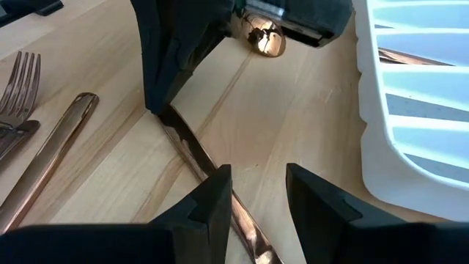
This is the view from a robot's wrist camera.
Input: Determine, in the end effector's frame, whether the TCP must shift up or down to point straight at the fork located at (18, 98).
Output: Up.
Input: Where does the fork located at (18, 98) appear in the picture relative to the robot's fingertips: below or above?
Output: Above.
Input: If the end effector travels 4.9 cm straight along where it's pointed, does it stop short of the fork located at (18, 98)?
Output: Yes.
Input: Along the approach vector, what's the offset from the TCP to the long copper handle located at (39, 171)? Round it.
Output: 2 cm.
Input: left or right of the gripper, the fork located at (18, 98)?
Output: Left.
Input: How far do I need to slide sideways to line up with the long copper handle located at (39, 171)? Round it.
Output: Left: 12 cm.
